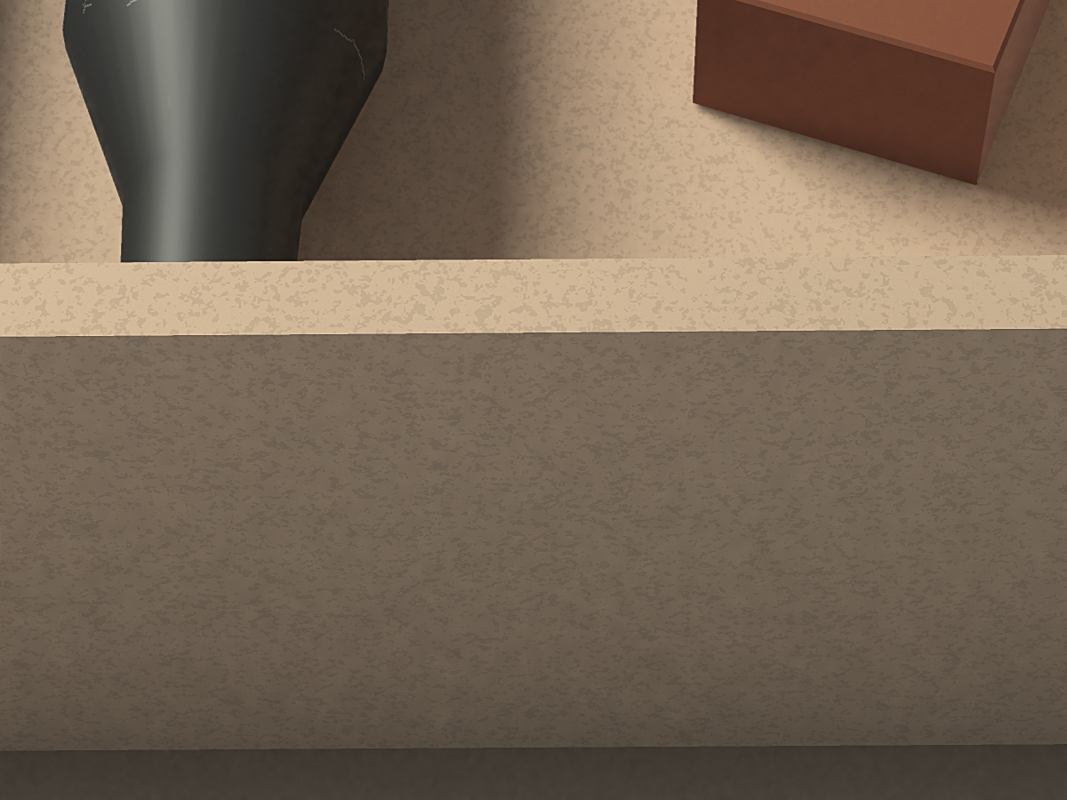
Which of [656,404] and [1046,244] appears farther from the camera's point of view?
[1046,244]

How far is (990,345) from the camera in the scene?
0.430 metres

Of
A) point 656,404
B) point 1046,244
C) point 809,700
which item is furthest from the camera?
point 1046,244

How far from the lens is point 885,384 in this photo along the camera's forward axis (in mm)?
438

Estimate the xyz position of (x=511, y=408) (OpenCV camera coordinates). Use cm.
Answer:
(-0.3, 0.1, 44.2)

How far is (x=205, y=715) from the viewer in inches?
20.34

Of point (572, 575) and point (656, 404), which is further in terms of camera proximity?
point (572, 575)

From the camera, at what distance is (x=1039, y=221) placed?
58.5 cm

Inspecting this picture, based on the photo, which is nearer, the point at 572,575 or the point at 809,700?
the point at 572,575

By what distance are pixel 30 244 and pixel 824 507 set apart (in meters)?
0.190

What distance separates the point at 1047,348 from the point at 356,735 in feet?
0.496

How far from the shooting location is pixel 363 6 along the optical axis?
562mm

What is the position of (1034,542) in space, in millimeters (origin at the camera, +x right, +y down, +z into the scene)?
(76, 22, 472)

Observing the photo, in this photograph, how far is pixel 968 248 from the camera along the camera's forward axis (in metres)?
0.582

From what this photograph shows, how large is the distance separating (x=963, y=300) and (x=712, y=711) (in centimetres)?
11.2

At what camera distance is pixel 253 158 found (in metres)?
0.540

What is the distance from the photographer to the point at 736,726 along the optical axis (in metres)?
0.520

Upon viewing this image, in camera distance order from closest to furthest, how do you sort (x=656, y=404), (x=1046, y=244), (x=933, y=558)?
(x=656, y=404) < (x=933, y=558) < (x=1046, y=244)

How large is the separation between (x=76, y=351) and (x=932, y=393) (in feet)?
0.397

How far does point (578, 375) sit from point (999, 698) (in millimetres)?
117

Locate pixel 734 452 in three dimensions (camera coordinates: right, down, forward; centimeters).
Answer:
(2.9, 0.8, 45.2)

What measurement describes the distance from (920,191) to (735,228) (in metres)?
0.037

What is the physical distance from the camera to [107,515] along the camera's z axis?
1.528ft
